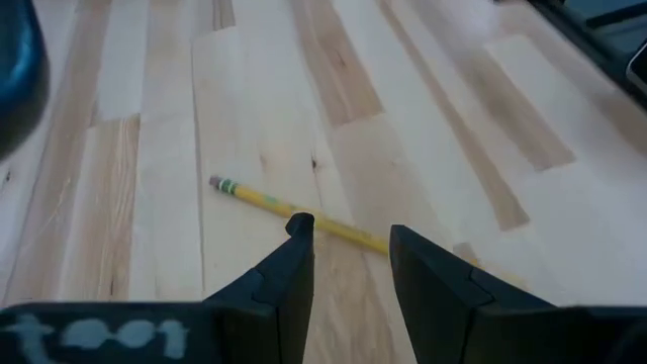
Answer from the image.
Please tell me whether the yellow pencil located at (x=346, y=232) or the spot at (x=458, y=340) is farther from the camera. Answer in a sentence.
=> As for the yellow pencil located at (x=346, y=232) and the spot at (x=458, y=340), the farther away is the yellow pencil located at (x=346, y=232).
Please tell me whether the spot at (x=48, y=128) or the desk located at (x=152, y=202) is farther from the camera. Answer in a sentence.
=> As for the spot at (x=48, y=128) and the desk located at (x=152, y=202), the farther away is the spot at (x=48, y=128).
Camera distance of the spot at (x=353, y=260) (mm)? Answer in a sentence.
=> From where the picture was taken, the spot at (x=353, y=260) is about 174 mm away.
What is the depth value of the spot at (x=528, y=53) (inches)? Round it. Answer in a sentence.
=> The z-distance from the camera to the spot at (x=528, y=53) is 9 in.
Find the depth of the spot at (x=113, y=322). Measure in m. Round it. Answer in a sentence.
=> The camera is separated from the spot at (x=113, y=322) by 0.03 m.
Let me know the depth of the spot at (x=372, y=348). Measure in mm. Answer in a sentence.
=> The distance from the camera to the spot at (x=372, y=348) is 151 mm.
